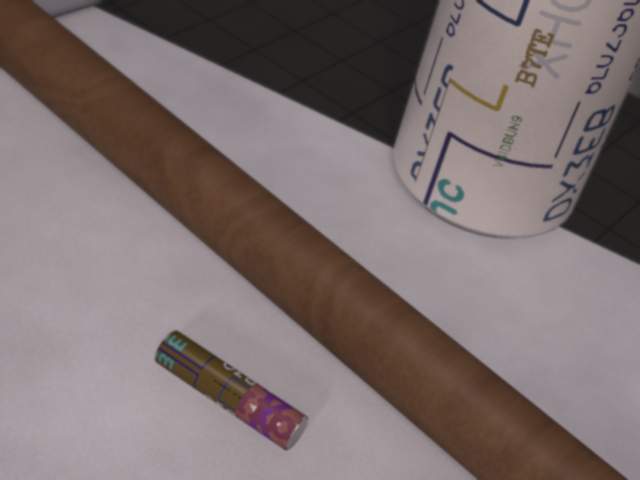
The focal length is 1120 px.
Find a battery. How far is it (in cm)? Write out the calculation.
Location: (231, 390)
Edges: (161, 343), (300, 436)
Span in the image = √((300 - 161)² + (436 - 343)²) = 167 px
Physical span ≈ 4.5 cm
Depth = focal length · physical span / span in the image = 1120 · 4.5 / 167 = 30.2 cm
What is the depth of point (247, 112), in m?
0.402
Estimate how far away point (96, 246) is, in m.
0.336
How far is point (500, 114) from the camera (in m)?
0.342
